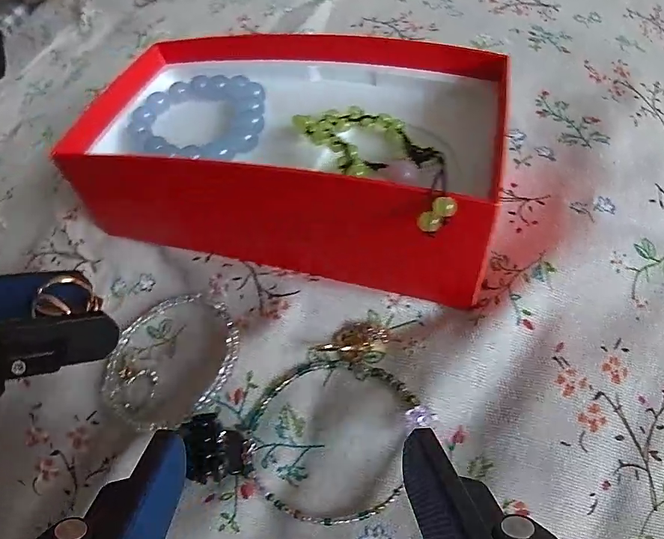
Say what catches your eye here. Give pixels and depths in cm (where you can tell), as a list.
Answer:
- gold charm (357,337): 16.8 cm
- black hair clip (213,448): 13.8 cm
- clear bead bracelet (170,361)

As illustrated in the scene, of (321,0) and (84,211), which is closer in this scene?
(84,211)

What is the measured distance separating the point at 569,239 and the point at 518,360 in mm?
58

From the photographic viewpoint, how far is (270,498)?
0.454ft

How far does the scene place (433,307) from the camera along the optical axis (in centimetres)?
17.1

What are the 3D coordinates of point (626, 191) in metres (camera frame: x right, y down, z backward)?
(0.139, -0.040, -0.184)

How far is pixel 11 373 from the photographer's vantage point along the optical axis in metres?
0.111

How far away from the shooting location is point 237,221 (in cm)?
16.9

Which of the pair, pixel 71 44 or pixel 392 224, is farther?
pixel 71 44

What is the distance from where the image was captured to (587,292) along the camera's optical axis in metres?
0.159

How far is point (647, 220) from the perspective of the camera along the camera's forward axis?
17.3 centimetres

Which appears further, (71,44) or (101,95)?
(71,44)

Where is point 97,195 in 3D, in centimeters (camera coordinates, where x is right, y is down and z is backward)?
(-10.5, -3.6, -18.7)

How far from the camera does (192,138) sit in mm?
187

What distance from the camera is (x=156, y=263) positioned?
0.202 meters

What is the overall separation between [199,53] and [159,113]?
4.3 centimetres

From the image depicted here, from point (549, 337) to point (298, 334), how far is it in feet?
0.307

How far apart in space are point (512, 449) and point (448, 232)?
73 millimetres
